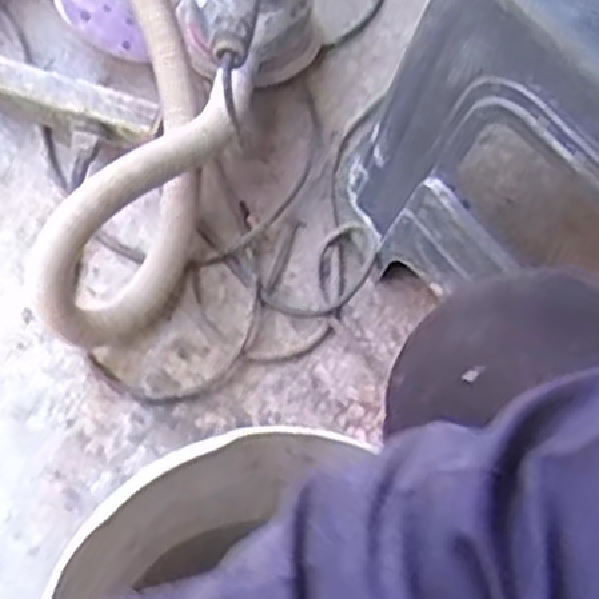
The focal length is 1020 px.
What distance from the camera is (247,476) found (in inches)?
24.58

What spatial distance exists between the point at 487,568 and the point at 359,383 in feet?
1.72

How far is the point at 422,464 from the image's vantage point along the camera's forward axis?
14.69 inches

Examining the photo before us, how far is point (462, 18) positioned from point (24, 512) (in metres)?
0.49

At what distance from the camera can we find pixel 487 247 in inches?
29.41

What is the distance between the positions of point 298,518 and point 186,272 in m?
0.51

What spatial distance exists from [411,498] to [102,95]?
0.61 metres

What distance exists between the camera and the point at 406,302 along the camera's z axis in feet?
2.92

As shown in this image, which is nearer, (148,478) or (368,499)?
(368,499)

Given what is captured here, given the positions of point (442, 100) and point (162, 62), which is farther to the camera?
point (162, 62)

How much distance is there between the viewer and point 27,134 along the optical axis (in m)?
0.92

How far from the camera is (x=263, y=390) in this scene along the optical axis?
33.76 inches

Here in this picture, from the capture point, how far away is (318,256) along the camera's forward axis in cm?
90.5

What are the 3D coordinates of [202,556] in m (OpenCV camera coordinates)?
(-0.076, 0.201, 0.793)

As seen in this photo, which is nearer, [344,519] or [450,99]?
[344,519]

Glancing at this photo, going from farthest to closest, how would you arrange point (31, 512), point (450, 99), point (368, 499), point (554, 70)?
point (31, 512) → point (450, 99) → point (554, 70) → point (368, 499)

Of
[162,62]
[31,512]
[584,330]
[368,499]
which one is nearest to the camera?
[368,499]

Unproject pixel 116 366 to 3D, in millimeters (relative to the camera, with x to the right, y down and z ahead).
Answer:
(-153, 56, 850)

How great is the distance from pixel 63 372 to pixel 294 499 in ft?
1.59

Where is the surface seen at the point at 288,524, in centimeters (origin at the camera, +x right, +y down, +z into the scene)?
(-0.4, 8.6, 38.9)

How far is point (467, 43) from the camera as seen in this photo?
0.68m

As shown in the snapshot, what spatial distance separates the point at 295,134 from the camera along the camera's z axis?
0.94 metres

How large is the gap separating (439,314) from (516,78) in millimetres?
202
